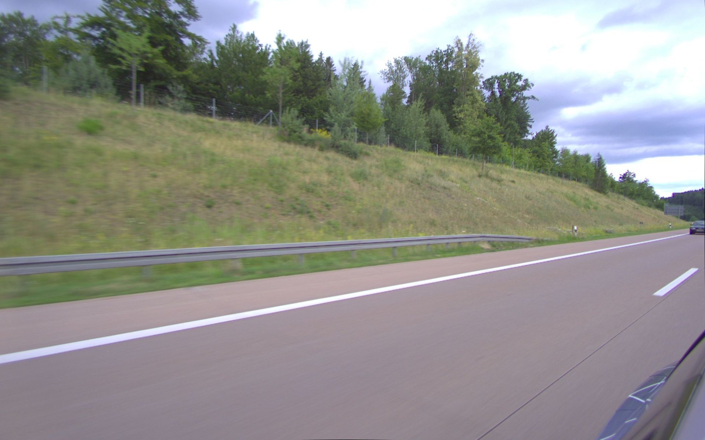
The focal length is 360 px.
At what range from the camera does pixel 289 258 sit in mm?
12149

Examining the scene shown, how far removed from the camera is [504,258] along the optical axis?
43.9 feet

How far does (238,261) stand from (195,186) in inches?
268

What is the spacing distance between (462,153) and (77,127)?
5470cm

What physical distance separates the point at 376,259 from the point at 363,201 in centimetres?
1020

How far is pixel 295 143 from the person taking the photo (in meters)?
27.9

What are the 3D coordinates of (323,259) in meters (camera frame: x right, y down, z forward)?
(-0.75, 1.32, 11.43)

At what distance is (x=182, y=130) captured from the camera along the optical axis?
21.8 metres

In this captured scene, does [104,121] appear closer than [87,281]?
No

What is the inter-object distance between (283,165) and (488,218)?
1642 cm

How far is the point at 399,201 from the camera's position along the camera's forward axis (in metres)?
24.9

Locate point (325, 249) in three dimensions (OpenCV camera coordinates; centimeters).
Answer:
(-65, 97, 1092)

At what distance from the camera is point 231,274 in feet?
28.8

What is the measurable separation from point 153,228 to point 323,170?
44.3ft

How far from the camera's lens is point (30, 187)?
40.0ft

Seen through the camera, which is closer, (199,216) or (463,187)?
(199,216)

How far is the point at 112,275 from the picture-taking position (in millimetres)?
7695

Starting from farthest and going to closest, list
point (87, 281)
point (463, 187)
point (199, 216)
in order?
point (463, 187)
point (199, 216)
point (87, 281)

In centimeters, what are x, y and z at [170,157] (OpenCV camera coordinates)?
(-856, -270, 1762)

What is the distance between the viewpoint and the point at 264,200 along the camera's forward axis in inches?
695

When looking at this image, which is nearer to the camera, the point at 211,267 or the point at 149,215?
the point at 211,267

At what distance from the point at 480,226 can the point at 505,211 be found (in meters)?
8.41

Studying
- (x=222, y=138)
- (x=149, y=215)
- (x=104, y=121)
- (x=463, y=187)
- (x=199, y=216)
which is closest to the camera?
(x=149, y=215)
